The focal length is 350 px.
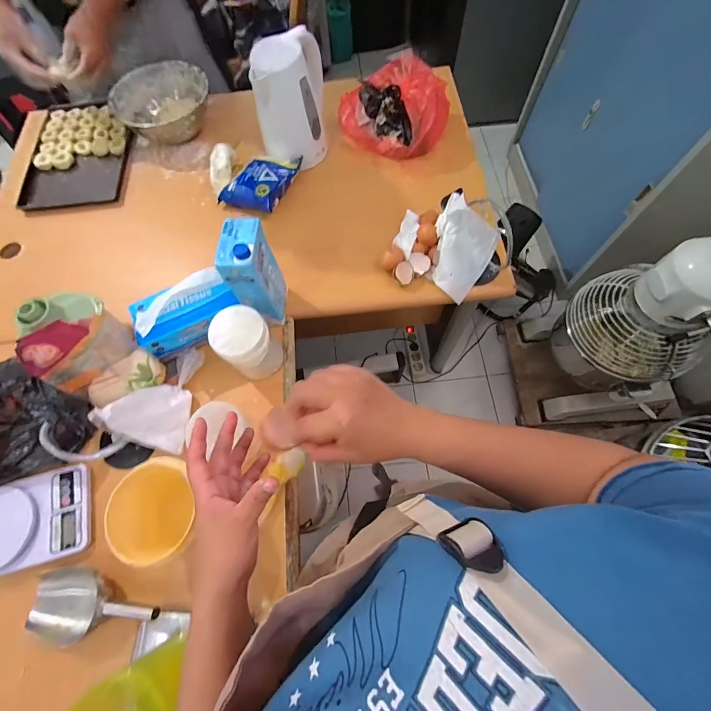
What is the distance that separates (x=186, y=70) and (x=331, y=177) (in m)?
0.472

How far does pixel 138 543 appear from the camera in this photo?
0.473m

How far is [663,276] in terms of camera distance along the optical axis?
767 mm

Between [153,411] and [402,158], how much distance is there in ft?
2.522

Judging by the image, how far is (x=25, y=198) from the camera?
0.839m

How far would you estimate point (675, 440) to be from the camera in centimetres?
79.8

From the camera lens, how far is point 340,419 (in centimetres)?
30.1

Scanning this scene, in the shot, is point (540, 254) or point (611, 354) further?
point (540, 254)

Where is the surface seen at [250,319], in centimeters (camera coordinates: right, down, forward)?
(-16.5, -5.7, 54.6)

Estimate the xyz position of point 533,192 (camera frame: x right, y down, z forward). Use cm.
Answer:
(87.2, -79.5, 169.5)

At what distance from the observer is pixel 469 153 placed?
801mm

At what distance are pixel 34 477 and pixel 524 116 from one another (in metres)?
2.160

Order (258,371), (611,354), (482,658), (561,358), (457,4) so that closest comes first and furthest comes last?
(482,658)
(258,371)
(611,354)
(561,358)
(457,4)

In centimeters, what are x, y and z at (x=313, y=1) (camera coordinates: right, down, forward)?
(-22.6, -190.7, 186.6)

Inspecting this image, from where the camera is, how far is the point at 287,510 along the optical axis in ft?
1.888

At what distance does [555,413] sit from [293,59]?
1.265 meters

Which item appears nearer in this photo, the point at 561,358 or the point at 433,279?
the point at 433,279

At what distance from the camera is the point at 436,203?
2.564ft

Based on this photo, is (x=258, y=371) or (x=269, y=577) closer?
(x=269, y=577)

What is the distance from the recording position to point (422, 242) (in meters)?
0.699

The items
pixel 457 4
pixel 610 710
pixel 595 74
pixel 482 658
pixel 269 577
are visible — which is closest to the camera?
pixel 610 710

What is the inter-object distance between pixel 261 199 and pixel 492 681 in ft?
2.702

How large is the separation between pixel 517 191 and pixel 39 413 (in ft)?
6.675
